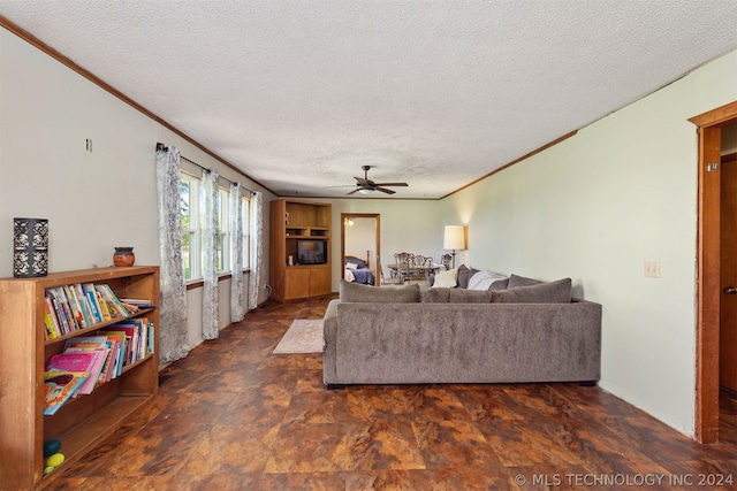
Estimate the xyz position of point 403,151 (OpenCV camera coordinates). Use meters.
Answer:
(0.44, -1.18, 3.99)

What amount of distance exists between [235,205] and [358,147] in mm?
2291

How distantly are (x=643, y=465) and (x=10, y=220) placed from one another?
3.81 metres

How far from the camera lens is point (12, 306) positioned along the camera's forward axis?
62.0 inches

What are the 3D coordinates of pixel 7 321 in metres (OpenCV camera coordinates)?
(-1.78, 0.37, 1.58)

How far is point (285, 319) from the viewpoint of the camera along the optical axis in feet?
17.2

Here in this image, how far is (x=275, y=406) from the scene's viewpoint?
2.49 m

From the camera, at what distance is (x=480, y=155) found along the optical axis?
418cm

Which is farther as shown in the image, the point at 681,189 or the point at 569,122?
the point at 569,122

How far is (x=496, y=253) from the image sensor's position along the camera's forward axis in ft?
16.4

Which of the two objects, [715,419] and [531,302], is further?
[531,302]

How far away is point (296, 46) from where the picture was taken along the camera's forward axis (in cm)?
183

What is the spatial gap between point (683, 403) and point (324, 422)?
8.06ft

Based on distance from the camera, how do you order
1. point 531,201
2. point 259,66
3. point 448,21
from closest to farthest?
point 448,21
point 259,66
point 531,201

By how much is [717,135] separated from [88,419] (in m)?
4.59

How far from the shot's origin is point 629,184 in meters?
2.59

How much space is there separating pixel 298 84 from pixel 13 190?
5.77ft

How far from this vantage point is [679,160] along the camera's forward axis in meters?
2.19

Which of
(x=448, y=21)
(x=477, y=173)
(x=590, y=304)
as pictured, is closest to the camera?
(x=448, y=21)

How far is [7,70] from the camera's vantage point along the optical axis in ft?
5.62

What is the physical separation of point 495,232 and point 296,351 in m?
3.45

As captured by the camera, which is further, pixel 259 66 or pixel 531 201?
pixel 531 201

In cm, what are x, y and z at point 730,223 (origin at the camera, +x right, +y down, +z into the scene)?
(311, -19, 275)
